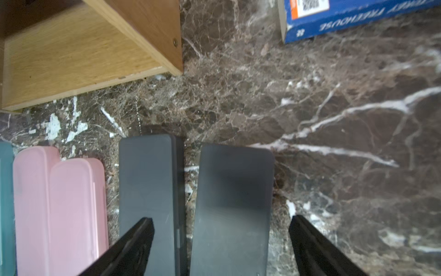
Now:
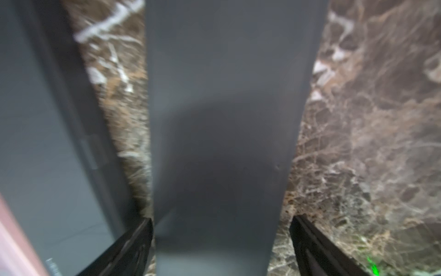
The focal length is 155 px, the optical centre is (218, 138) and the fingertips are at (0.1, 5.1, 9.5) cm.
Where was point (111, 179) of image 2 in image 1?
[182, 254]
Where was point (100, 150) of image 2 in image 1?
[182, 235]
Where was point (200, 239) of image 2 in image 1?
out of view
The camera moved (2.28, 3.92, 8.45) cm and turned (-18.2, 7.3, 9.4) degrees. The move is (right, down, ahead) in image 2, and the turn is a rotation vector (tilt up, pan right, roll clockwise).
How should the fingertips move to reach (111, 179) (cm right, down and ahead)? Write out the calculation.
Match in image 1: (182, 254)
Lens distortion: small
With the camera's turn undone = (182, 254) rotated by (18.2, -7.3, -9.4) degrees = (182, 197)
Disparity in x = 182 − 111 = 71 px
Pixels from centre = 182 − 218 = -36 px
Depth = (focal length × move right − pixels from centre × move ahead) ÷ disparity = (155 × 2.28 − (-36) × 8.45) ÷ 71 = (353.4 − (-304.2)) ÷ 71 = 657.6 ÷ 71 = 9.3 cm
Right of the camera = (x − centre x) × depth ÷ focal length = (111 − 218) × 9.3 ÷ 155 = -6.4 cm
Down from the camera = (y − centre y) × depth ÷ focal length = (179 − 138) × 9.3 ÷ 155 = 2.5 cm
From the fingertips = (right, down, depth) − fingertips = (-6.4, 2.5, 9.3) − (0.1, 5.1, 9.5) = (-6.5, -2.6, -0.2) cm
Between the fingers? no
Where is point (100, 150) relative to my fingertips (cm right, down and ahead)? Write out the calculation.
Match in image 1: (182, 235)
Lens distortion: small
With the camera's turn undone = (182, 235) rotated by (18.2, -7.3, -9.4) degrees = (178, 183)
Disparity in x = 178 − 100 = 78 px
Pixels from centre = 178 − 218 = -40 px
Depth = (focal length × move right − pixels from centre × move ahead) ÷ disparity = (155 × 2.28 − (-40) × 8.45) ÷ 78 = (353.4 − (-338)) ÷ 78 = 691.4 ÷ 78 = 8.9 cm
Right of the camera = (x − centre x) × depth ÷ focal length = (100 − 218) × 8.9 ÷ 155 = -6.8 cm
Down from the camera = (y − centre y) × depth ÷ focal length = (150 − 138) × 8.9 ÷ 155 = 0.7 cm
From the fingertips = (right, down, depth) − fingertips = (-6.8, 0.7, 8.9) − (0.1, 5.1, 9.5) = (-6.9, -4.4, -0.6) cm
Between the fingers? no
